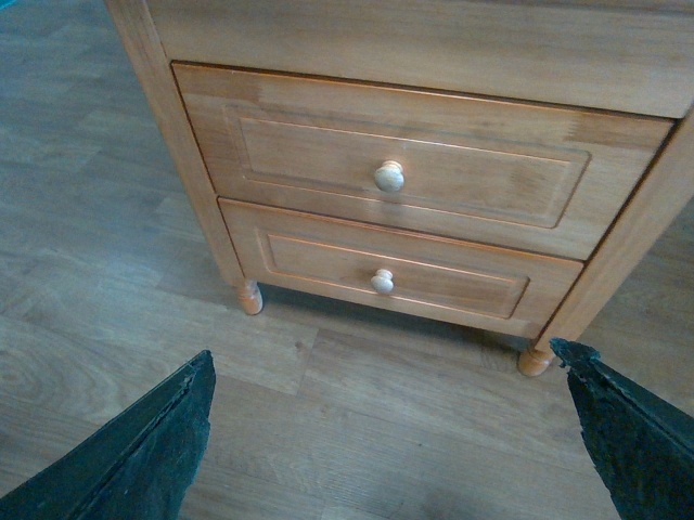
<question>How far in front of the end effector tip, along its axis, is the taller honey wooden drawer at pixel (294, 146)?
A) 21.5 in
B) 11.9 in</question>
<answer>B</answer>
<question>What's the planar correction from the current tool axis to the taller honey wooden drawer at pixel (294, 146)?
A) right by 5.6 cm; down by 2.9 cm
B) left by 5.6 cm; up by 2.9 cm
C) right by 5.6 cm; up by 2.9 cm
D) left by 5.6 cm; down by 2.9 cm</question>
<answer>D</answer>
